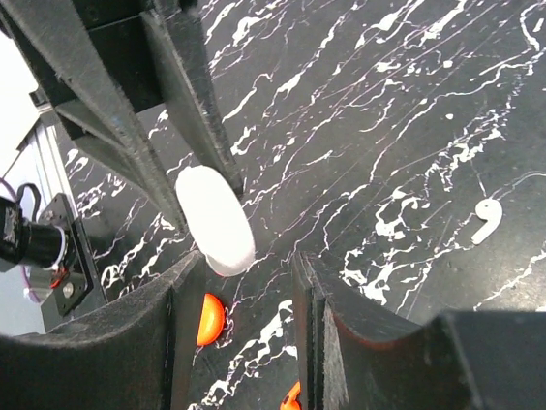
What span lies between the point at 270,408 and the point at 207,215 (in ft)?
0.797

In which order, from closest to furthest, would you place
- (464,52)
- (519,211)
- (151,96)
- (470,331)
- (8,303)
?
1. (470,331)
2. (151,96)
3. (519,211)
4. (464,52)
5. (8,303)

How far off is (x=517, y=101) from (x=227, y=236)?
0.844 ft

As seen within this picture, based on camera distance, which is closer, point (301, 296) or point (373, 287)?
point (301, 296)

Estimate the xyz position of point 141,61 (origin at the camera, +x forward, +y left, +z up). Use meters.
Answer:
(0.179, 0.062, 0.067)

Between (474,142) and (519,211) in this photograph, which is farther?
(474,142)

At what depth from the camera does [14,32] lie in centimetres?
13.7

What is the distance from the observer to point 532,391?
3.0 centimetres

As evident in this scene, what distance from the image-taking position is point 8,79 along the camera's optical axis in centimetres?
64.2

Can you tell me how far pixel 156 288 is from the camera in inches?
3.92

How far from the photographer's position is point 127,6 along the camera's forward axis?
0.159 m

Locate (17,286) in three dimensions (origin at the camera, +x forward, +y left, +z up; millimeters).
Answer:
(610, 418, -133)

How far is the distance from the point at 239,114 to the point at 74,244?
0.310 m

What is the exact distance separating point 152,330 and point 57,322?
0.538 meters

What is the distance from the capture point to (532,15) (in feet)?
0.967

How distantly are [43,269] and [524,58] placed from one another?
0.624 meters

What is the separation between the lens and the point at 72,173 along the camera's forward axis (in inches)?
23.93

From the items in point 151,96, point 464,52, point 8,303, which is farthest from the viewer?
point 8,303

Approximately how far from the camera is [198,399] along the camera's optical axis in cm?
35.9

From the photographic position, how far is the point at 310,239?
0.343 metres

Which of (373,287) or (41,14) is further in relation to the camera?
(373,287)

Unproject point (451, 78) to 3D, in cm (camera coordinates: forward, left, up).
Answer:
(31.5, -14.7, 10.4)

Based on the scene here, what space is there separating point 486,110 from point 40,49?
0.294m
